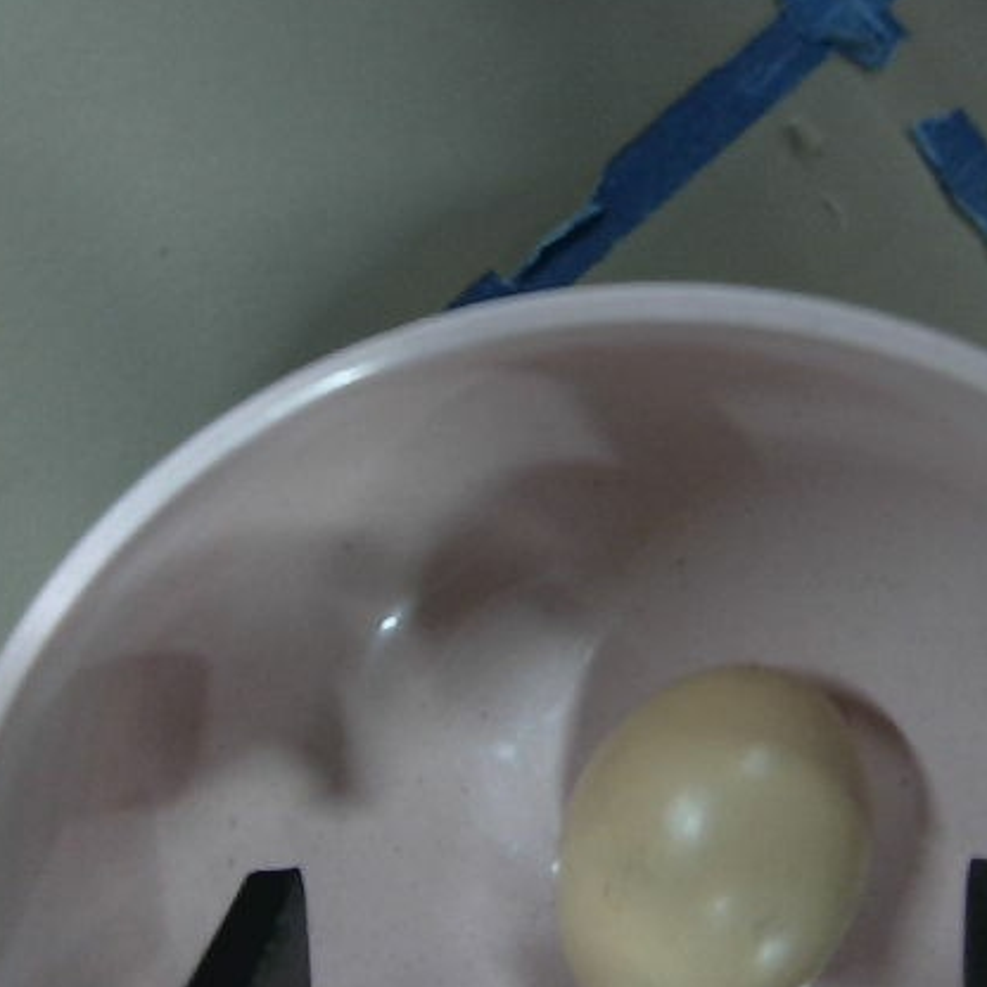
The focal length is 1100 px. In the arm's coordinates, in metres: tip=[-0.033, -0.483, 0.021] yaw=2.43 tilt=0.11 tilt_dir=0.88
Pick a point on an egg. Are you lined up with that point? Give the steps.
Egg: pixel (712, 864)
Where the gripper would land: (627, 895)
Offset right in the image ≈ 0.011 m
Offset up in the image ≈ 0.009 m
Image right, in the arm's axes = (cos(yaw), sin(yaw)) = (cos(2.43), sin(2.43)) = (-0.757, 0.653)
Image up, in the arm's axes = (-sin(yaw), cos(yaw)) = (-0.653, -0.757)
Move = offset right × image right + offset up × image up = 0.011 × (-0.757, 0.653) + 0.009 × (-0.653, -0.757) = (-0.014, 0.000) m
New position = tip + move = (-0.033, -0.483) + (-0.014, 0.000) = (-0.047, -0.483) m
Length of the move = √((-0.014)² + 0.000²) = 0.014 m
Lined up (within 0.02 m)? 0.014 < 0.02, so yes
